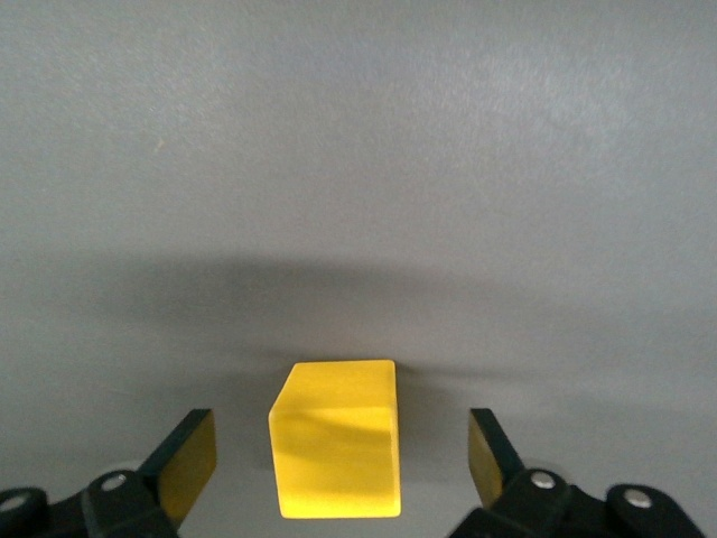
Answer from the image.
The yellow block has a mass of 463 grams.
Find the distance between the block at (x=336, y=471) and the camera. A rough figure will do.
16 cm.
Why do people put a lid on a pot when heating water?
A lid traps heat and steam, so the water boils sooner.
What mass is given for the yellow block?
The yellow block's mass is given as 463 grams.
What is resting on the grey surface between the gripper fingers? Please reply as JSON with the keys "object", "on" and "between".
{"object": "yellow block", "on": "grey surface", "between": "gripper fingers"}
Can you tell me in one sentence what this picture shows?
A yellow block sits on a plain grey surface between the two open black fingers of a gripper.
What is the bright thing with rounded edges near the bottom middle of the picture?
It is a yellow block.
